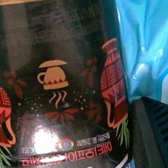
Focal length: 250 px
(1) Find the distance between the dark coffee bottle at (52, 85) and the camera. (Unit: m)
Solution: About 0.086 metres
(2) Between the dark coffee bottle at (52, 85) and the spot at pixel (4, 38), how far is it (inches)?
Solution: About 0.9 inches
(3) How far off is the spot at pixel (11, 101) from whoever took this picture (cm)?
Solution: About 8.8 centimetres
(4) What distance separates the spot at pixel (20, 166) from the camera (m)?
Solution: About 0.095 metres
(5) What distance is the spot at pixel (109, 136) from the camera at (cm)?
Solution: About 9.9 centimetres
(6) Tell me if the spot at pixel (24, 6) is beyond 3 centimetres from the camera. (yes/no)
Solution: Yes
